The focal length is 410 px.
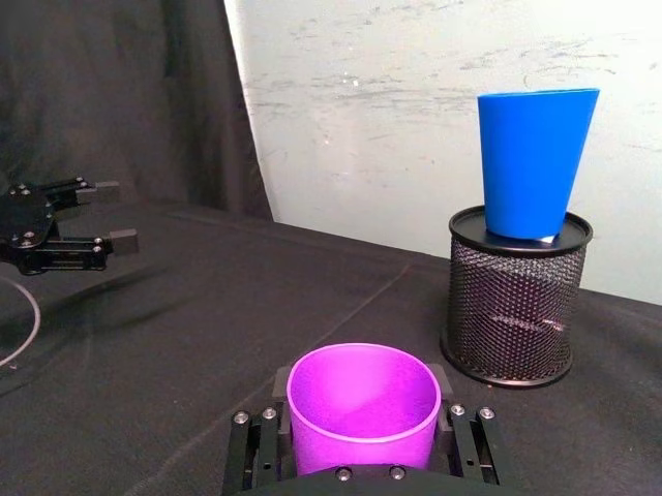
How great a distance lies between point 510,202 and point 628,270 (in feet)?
1.531

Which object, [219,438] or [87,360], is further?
[87,360]

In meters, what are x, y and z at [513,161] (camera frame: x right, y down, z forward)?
(0.101, -0.048, 0.224)

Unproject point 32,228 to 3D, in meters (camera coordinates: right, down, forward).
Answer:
(-0.209, -0.014, 0.283)

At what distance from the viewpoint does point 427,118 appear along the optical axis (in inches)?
27.14

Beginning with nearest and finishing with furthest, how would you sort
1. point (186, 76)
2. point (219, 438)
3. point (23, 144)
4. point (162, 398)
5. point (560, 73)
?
1. point (219, 438)
2. point (162, 398)
3. point (560, 73)
4. point (23, 144)
5. point (186, 76)

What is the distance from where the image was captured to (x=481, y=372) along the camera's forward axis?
0.875ft

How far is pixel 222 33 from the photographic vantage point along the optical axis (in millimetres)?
841

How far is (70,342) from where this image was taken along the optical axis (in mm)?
344

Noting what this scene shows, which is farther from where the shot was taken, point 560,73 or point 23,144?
point 23,144

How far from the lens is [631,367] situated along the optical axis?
0.266m

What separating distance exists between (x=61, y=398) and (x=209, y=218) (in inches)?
15.83

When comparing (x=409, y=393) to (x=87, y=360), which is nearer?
(x=409, y=393)

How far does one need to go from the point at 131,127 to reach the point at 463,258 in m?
0.699

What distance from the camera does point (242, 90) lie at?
0.906 metres

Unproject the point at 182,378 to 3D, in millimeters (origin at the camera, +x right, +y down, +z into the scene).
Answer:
(-106, 93, 290)

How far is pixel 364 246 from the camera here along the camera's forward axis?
1.622 ft

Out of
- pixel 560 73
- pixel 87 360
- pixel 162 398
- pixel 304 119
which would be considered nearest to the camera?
pixel 162 398

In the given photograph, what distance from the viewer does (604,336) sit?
298 mm

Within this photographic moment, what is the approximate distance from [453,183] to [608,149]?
9.00 inches

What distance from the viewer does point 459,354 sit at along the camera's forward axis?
279 millimetres

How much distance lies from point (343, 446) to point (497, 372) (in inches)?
6.95

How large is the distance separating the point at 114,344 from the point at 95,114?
0.524 meters
